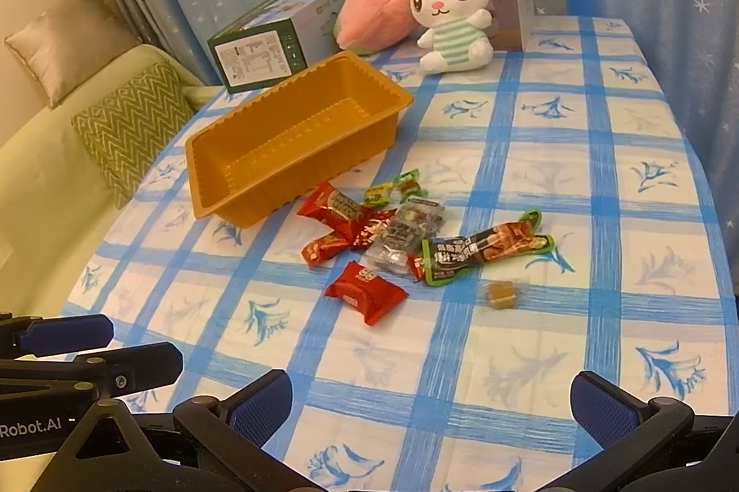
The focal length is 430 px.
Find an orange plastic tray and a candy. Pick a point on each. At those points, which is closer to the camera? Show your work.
Orange plastic tray: at (322, 121), depth ≈ 57.6 cm
Candy: at (360, 287), depth ≈ 35.5 cm
Comparison: 35.5 < 57.6
Closer: candy
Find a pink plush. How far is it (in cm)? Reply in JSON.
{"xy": [376, 18], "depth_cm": 62.7}
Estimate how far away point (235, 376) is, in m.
0.35
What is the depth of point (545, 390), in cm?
29.7
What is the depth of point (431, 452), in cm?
28.4
